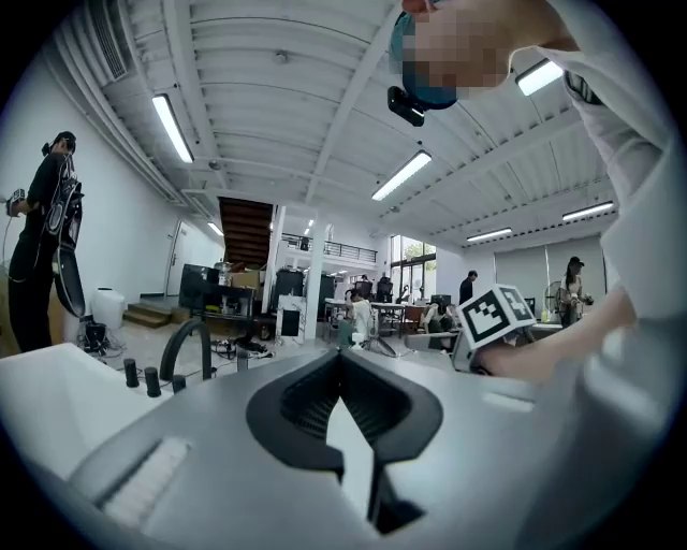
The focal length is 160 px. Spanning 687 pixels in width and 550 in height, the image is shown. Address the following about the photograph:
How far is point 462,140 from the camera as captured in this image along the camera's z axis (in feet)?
4.570

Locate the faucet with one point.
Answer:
(170, 355)

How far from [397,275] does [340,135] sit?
437.1 centimetres

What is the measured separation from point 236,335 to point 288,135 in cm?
322.5

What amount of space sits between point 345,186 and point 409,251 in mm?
3483

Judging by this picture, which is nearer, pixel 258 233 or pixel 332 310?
pixel 332 310

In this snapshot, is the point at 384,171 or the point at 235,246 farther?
the point at 235,246

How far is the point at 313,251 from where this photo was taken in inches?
123.53

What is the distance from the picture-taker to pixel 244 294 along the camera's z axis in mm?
2277

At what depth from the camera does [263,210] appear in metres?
3.386

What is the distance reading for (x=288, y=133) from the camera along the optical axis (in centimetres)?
167.1

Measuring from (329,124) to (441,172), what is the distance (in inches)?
70.95

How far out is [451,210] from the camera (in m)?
3.027

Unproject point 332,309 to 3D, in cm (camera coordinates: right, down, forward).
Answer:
(-16.9, 77.5, 325.0)

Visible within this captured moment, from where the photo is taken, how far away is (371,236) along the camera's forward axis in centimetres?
560.7

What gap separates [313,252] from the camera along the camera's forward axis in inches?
123.48

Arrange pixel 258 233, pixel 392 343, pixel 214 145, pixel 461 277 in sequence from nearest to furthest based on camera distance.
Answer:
pixel 214 145 < pixel 392 343 < pixel 258 233 < pixel 461 277

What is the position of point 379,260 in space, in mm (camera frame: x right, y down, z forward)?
(1344, -400, 5486)
